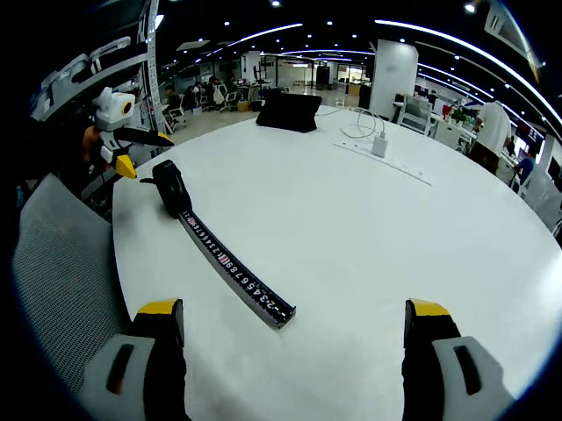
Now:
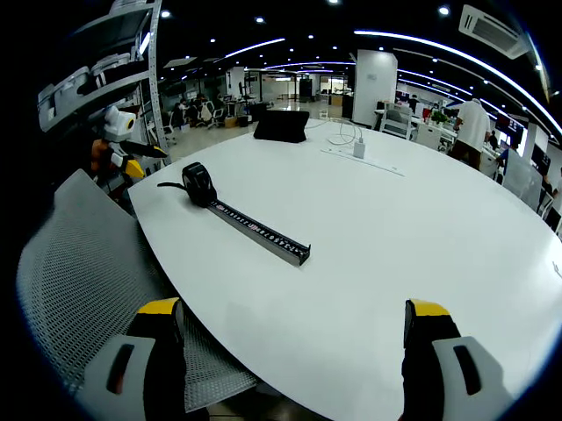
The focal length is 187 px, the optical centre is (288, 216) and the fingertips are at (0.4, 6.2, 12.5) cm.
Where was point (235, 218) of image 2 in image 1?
[204, 242]
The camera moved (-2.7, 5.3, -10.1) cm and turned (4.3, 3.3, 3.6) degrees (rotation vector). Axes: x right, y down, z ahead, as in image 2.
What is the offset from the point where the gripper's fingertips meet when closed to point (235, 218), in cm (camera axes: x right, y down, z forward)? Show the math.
Same point in image 1: (204, 242)
Lens distortion: small
Corrected for the turn = (204, 242) rotated by (-4.3, -3.3, -3.6) degrees = (192, 263)
Disparity in y = 263 − 218 = 45 px
Pixels from centre = 263 − 216 = 47 px
Depth = (focal length × move down − pixels from centre × move ahead) / disparity = (187 × 5.3 − 47 × (-10.1)) / 45 = (991.1 − (-474.7)) / 45 = 1465.8 / 45 = 32.6 cm
Right of the camera ≈ -9.4 cm
Down from the camera ≈ 0.5 cm
From the fingertips = (right, down, depth) − fingertips = (-9.4, 0.5, 32.6) − (0.4, 6.2, 12.5) = (-9.8, -5.7, 20.1) cm
Would the fingertips close on that exact spot? no
